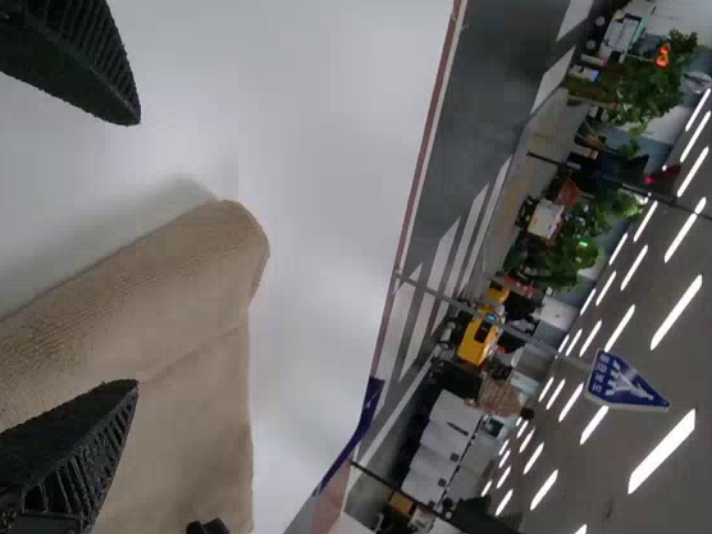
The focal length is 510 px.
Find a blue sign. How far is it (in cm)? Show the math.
Position in the image: (615, 384)
Edge pixels: (591, 373), (665, 398)
Apparent size = √((665 - 591)² + (398 - 373)²) = 78 px
True size ≈ 50.1 cm
Depth = focal length × true size / apparent size = 510 × 50.1 / 78 = 327.6 cm
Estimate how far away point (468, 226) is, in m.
5.68
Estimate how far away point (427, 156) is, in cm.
348.0
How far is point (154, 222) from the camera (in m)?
0.30
